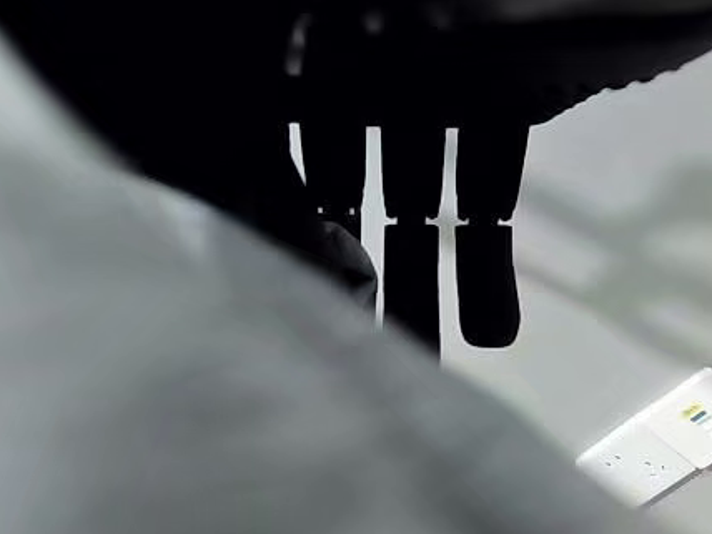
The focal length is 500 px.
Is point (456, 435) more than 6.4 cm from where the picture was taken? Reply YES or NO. YES.
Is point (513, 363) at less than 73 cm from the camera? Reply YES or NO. YES.
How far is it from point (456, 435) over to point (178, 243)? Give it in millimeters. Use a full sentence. In the real scene, point (456, 435) and point (178, 243) are separated by 66 mm, point to point.
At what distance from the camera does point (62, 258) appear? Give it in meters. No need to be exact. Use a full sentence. Seen from the camera, point (62, 258) lies at a depth of 0.08 m.
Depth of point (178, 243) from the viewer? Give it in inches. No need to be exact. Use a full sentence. The distance between the lens and point (178, 243) is 3 in.
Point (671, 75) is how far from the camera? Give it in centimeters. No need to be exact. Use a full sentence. Point (671, 75) has a depth from the camera of 33 cm.
